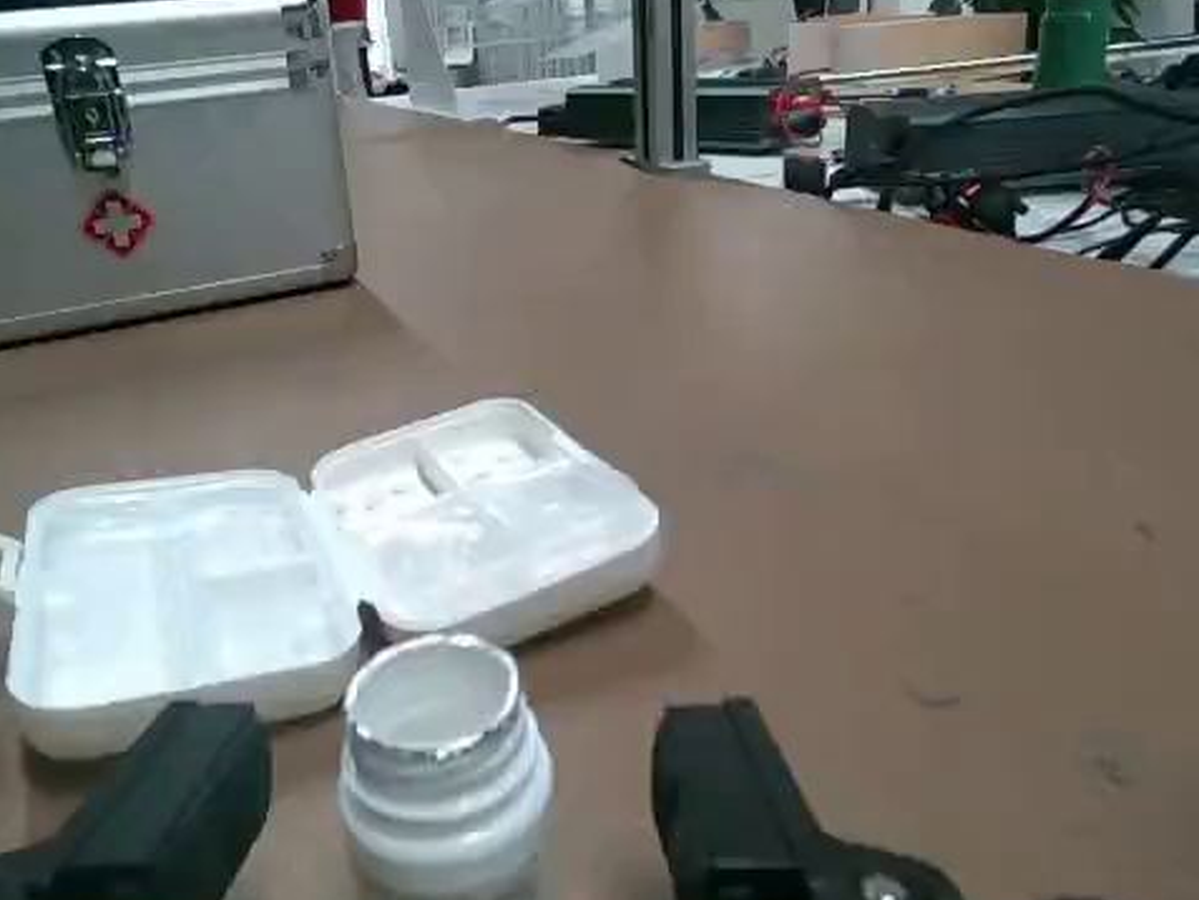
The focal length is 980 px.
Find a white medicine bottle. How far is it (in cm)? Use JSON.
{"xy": [448, 760], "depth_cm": 13.2}
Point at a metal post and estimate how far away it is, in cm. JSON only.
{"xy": [659, 6], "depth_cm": 78.0}
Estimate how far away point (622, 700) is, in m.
0.22
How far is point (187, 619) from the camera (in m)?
0.24
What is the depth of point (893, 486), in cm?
30.1
